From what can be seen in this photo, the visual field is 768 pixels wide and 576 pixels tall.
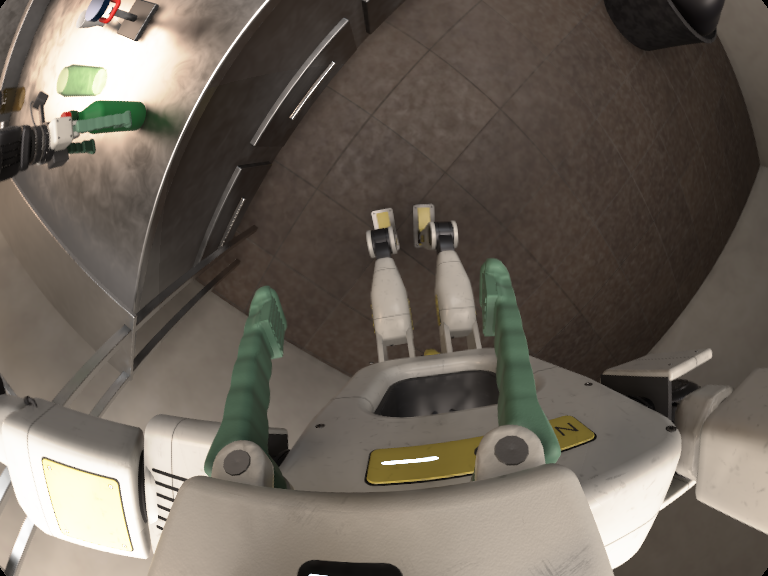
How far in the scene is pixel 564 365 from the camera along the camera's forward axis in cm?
190.1

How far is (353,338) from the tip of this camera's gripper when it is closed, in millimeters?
1607

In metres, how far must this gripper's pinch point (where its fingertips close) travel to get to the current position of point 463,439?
0.177

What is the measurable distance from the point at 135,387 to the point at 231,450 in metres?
1.334

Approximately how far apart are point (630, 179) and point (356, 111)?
66.87 inches

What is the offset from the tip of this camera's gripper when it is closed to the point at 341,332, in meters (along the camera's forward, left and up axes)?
(1.546, 0.256, -0.268)

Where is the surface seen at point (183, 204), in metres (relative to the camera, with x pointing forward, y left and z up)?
(0.676, 0.591, 0.246)

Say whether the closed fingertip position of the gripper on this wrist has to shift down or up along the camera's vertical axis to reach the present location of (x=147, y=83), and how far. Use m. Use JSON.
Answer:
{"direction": "up", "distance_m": 0.448}

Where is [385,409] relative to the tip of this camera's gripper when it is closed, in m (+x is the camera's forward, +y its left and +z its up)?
(0.252, -0.006, -0.190)

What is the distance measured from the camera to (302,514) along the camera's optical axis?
44 mm

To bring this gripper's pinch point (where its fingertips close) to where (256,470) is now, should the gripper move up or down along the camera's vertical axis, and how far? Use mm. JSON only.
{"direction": "down", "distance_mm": 47}

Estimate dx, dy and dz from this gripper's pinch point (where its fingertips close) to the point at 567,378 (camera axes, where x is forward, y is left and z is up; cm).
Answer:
(15.6, -26.2, -12.3)

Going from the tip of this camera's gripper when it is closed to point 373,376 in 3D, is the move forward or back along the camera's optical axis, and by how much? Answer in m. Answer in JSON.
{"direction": "forward", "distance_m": 0.324}

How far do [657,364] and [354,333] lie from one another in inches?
62.67

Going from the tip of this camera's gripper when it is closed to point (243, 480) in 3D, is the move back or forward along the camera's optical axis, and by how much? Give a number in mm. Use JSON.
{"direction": "back", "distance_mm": 117}

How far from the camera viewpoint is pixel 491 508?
4.1 cm

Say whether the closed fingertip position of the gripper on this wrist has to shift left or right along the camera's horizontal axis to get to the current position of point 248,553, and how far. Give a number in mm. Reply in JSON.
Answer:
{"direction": "left", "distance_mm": 23}

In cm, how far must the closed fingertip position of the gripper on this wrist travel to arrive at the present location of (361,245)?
132.2

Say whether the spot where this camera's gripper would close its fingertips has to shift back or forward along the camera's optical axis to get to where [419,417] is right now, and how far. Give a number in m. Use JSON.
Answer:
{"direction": "forward", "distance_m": 0.137}

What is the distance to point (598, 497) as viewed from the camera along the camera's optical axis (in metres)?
0.123
